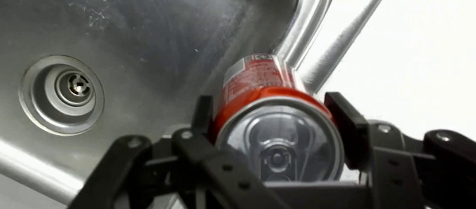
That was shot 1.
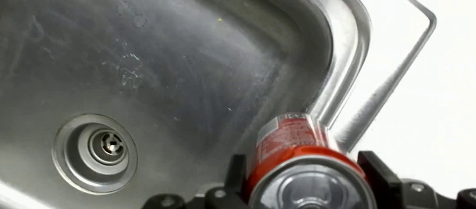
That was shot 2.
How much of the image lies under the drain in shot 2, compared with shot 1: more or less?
Less

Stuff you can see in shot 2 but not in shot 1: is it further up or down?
Up

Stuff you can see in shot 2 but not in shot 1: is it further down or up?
Up

